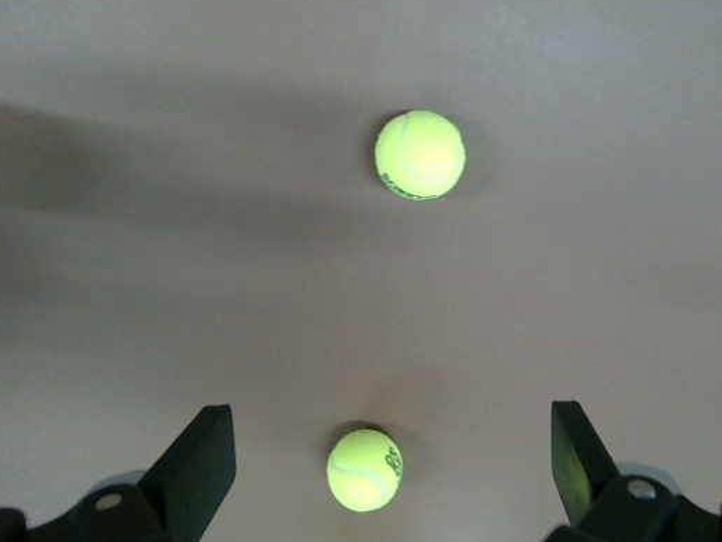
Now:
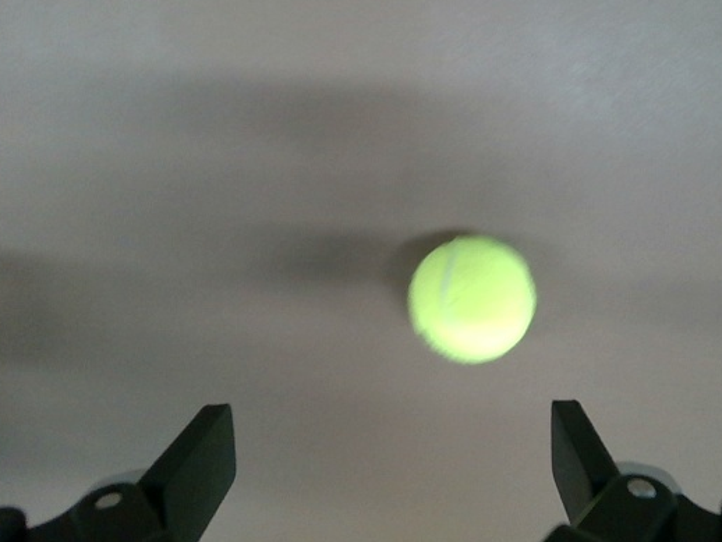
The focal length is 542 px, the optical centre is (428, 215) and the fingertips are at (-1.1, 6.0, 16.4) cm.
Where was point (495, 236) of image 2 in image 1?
[438, 112]
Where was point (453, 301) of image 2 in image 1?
[407, 146]
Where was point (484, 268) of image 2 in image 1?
[430, 125]
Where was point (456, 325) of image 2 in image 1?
[409, 163]
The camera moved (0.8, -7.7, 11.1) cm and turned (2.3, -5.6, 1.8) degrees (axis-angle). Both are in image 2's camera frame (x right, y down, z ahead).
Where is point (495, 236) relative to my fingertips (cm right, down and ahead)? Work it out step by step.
Same point in image 1: (438, 112)
Lens distortion: small
With the camera's turn undone = (438, 112) rotated by (-2.3, 5.6, -1.8) degrees = (488, 133)
Shift in y = 133 − 236 = -103 px
Pixels from centre = 133 − 215 = -82 px
Depth = (focal length × move down − pixels from centre × move ahead) / shift = (542 × (-7.7) − (-82) × 11.1) / (-103) = (-4173.4 − (-910.2)) / (-103) = -3263.2 / (-103) = 31.7 cm
Right of the camera = (x − centre x) × depth / focal length = (495 − 428) × 31.7 / 542 = 3.9 cm
Down from the camera = (y − centre y) × depth / focal length = (236 − 215) × 31.7 / 542 = 1.2 cm
From the fingertips = (right, down, depth) − fingertips = (3.9, 1.2, 31.7) − (-1.1, 6.0, 16.4) = (5.0, -4.8, 15.3) cm
Between the fingers? no
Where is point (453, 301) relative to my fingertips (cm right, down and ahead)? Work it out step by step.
Same point in image 1: (407, 146)
Lens distortion: small
With the camera's turn undone = (407, 146) rotated by (-2.3, 5.6, -1.8) degrees = (458, 168)
Shift in y = 168 − 301 = -133 px
Pixels from centre = 168 − 215 = -47 px
Depth = (focal length × move down − pixels from centre × move ahead) / shift = (542 × (-7.7) − (-47) × 11.1) / (-133) = (-4173.4 − (-521.7)) / (-133) = -3651.7 / (-133) = 27.5 cm
Right of the camera = (x − centre x) × depth / focal length = (453 − 428) × 27.5 / 542 = 1.3 cm
Down from the camera = (y − centre y) × depth / focal length = (301 − 215) × 27.5 / 542 = 4.4 cm
From the fingertips = (right, down, depth) − fingertips = (1.3, 4.4, 27.5) − (-1.1, 6.0, 16.4) = (2.4, -1.6, 11.1) cm
Between the fingers? no
